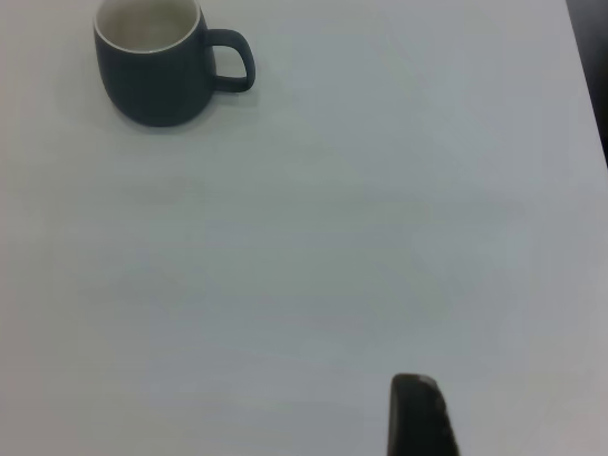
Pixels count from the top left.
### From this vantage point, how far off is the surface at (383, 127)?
~58.4 cm

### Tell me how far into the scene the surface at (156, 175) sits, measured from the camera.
~54.7 cm

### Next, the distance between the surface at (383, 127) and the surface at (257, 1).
~18.4 cm

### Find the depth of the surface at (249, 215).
~53.3 cm

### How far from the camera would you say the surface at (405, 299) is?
~50.4 cm

